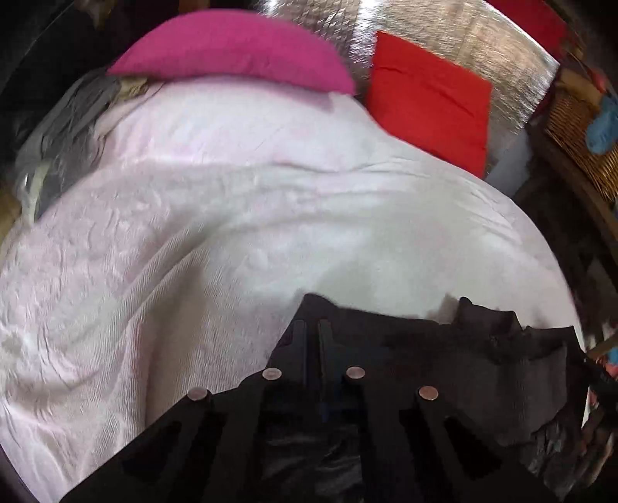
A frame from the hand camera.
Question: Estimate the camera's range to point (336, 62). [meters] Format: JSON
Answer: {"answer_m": 0.248}

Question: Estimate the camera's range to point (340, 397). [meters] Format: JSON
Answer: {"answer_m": 0.072}

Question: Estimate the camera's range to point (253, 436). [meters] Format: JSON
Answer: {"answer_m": 0.049}

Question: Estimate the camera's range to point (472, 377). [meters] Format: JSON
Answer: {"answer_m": 0.146}

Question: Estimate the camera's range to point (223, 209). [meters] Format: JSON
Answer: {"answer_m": 0.224}

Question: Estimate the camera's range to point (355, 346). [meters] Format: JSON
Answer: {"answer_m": 0.158}

